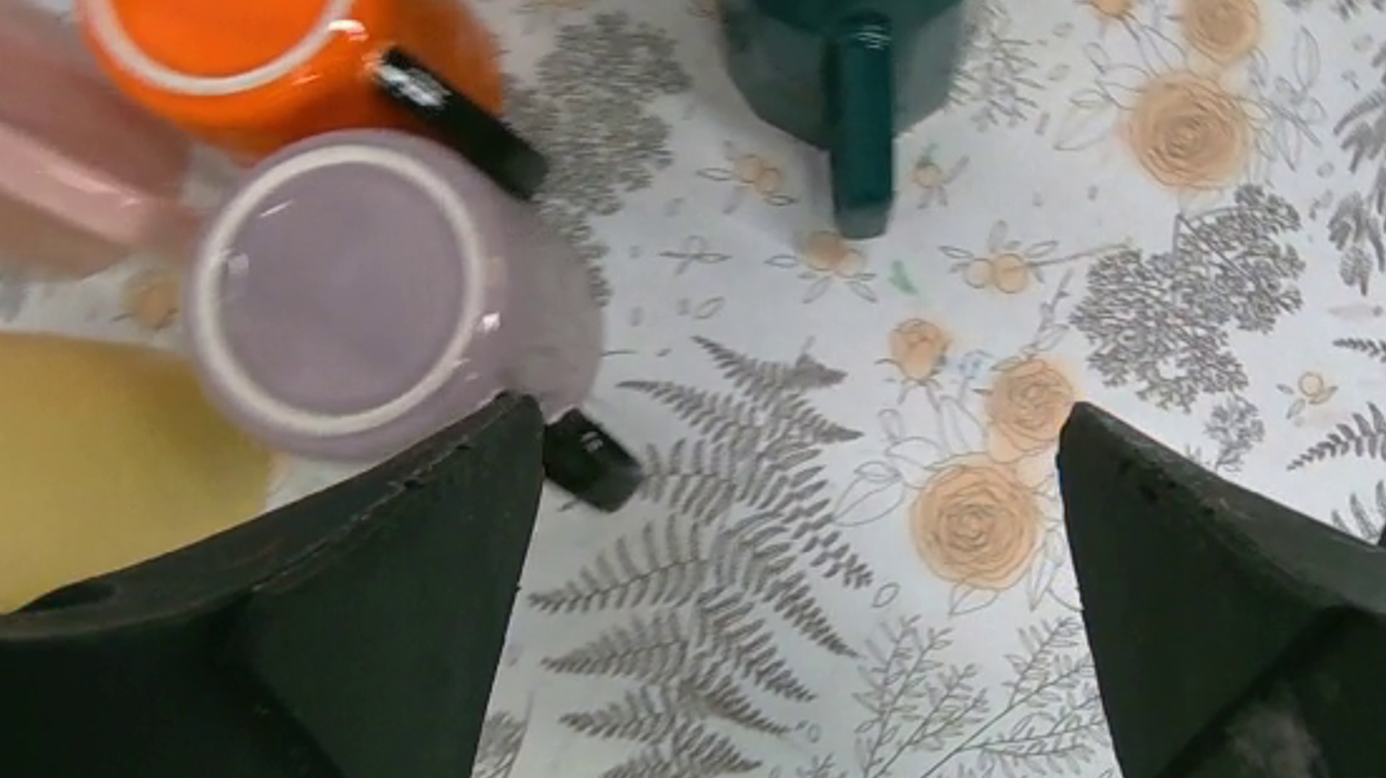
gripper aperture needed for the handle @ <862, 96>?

1.8 cm.

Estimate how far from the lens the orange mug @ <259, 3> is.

24.8 cm.

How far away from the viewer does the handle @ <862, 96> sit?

25.2 cm.

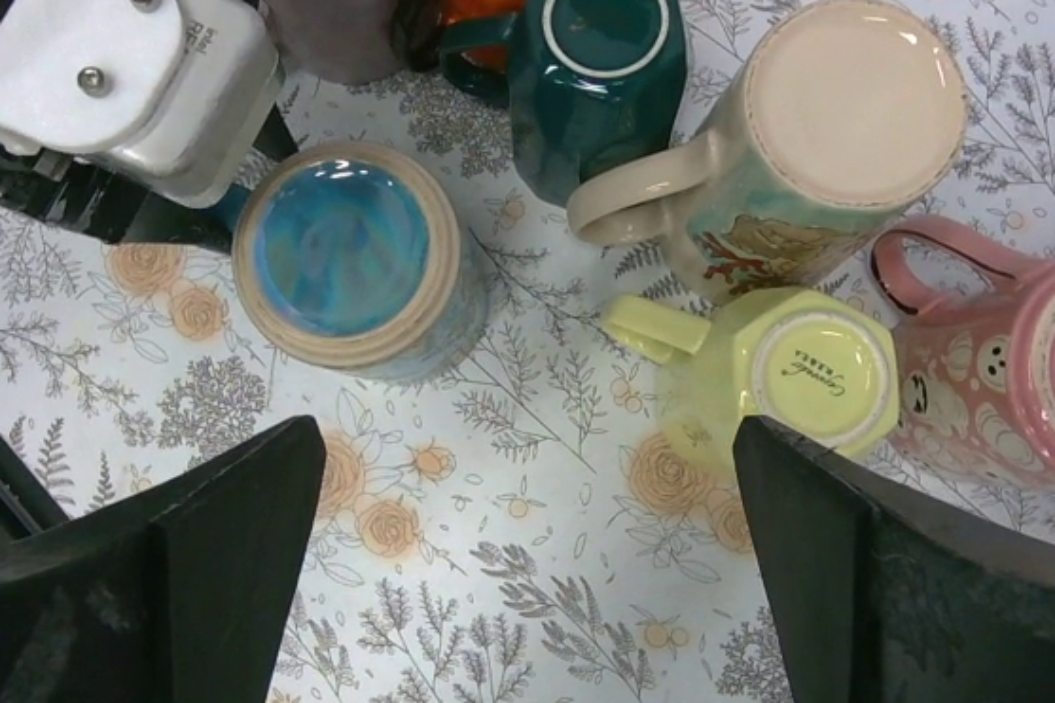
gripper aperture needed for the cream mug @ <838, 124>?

7.2 cm.

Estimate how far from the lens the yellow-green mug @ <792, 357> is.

25.9 cm.

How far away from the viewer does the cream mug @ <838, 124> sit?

23.9 cm.

